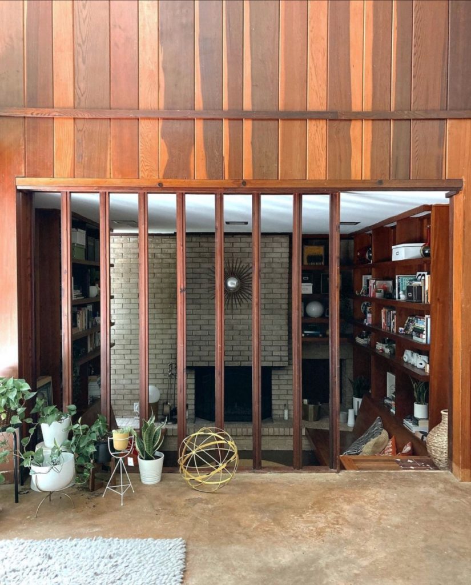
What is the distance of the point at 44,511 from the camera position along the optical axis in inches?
98.5

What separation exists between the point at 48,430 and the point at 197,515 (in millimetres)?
998

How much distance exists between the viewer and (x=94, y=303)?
5.12 metres

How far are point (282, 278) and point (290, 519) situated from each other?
405 centimetres

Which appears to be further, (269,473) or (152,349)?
(152,349)

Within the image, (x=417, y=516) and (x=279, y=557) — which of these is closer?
(x=279, y=557)

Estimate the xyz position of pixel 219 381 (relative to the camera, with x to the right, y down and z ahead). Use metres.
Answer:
(-0.10, 0.58, 2.96)

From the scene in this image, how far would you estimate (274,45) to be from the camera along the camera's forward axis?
9.20ft

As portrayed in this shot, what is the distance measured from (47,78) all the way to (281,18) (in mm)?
1484

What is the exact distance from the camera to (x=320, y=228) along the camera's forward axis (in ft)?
17.9

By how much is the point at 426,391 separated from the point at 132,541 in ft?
9.72

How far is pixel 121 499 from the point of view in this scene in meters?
2.63

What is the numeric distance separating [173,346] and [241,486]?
3.55 m

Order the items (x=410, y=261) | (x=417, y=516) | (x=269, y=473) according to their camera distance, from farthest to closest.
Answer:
(x=410, y=261)
(x=269, y=473)
(x=417, y=516)

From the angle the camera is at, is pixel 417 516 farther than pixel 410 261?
No

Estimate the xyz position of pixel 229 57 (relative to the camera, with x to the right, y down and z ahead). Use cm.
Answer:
(-4, -144, 280)

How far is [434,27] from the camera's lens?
2.82 m

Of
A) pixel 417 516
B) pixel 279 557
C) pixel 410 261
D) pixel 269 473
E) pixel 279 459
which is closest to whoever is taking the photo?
pixel 279 557

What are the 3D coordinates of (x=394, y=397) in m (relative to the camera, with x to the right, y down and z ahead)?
(1.72, 1.14, 4.93)

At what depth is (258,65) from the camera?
2809 mm

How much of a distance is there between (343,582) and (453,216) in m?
2.23

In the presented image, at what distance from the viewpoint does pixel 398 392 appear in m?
4.60

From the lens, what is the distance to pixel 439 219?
140 inches
